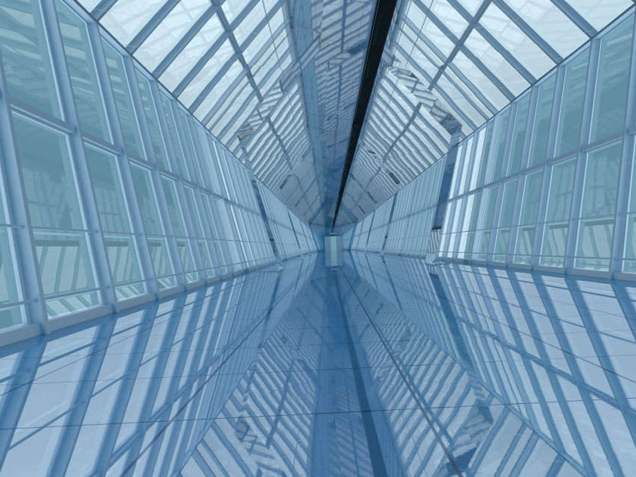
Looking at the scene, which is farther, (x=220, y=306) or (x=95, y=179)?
(x=95, y=179)

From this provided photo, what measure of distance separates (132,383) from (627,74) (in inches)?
1409

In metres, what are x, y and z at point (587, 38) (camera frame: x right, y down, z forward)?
(5.47, -3.86, 12.11)

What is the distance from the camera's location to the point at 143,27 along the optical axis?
10.3m

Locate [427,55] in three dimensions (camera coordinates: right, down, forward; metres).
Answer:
(1.91, -3.05, 10.59)

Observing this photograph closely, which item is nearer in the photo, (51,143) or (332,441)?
(332,441)

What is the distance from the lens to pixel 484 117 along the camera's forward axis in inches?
791

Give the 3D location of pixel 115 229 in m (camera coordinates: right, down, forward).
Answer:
(-7.78, -0.42, 25.67)

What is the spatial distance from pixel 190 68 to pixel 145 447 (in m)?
11.1

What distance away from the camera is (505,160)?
1820 centimetres

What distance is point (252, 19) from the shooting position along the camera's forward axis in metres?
8.95

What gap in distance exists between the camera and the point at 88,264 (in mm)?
25960

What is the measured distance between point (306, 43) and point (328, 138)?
9.06 meters

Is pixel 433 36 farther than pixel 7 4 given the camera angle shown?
No

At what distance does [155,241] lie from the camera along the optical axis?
25084mm

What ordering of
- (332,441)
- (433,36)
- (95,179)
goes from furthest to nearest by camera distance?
(95,179) > (433,36) > (332,441)

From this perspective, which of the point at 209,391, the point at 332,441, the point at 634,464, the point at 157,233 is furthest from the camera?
the point at 157,233

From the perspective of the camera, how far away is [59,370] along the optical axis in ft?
14.1

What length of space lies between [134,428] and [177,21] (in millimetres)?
8056

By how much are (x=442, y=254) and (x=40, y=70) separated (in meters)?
23.3

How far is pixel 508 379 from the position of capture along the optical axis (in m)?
3.37

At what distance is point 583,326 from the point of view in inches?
201

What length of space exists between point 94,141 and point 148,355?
5.19 m
